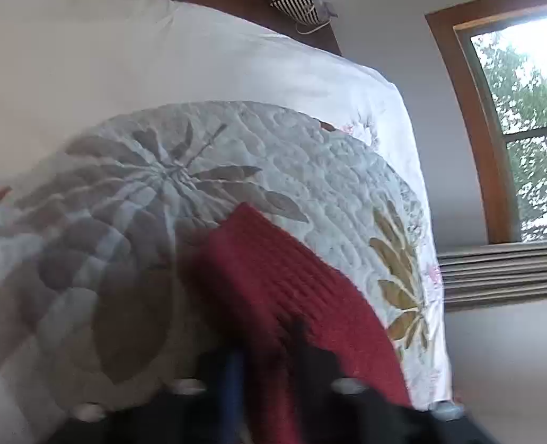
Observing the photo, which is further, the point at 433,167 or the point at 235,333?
the point at 433,167

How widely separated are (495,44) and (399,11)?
0.651 metres

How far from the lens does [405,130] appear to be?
1144 millimetres

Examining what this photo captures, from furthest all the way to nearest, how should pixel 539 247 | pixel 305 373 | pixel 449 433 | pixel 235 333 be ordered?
1. pixel 539 247
2. pixel 235 333
3. pixel 305 373
4. pixel 449 433

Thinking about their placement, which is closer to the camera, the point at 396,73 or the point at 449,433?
the point at 449,433

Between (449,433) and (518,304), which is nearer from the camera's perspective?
(449,433)

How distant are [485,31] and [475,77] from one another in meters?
0.356

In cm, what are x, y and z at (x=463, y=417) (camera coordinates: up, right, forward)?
(-4.7, 4.8, 6.1)

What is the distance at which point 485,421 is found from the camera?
1641 millimetres

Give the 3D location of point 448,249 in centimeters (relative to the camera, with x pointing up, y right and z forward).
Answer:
(-15.0, 103.2, 173.2)

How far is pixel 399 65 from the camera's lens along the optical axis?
1761 mm

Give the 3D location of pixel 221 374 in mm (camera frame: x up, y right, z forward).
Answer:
(-42, -14, 82)

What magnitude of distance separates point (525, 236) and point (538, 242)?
19.9 cm

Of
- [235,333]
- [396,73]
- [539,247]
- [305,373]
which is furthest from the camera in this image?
[396,73]

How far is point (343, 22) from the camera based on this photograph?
6.241 ft

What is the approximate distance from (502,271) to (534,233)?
1.096 feet

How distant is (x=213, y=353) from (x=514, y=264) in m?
1.920

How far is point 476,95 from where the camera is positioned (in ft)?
5.069

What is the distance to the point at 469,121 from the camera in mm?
1600

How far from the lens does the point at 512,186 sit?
1522 mm

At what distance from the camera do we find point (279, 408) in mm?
97

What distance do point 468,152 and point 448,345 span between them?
1.231m

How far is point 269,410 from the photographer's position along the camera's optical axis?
98 millimetres
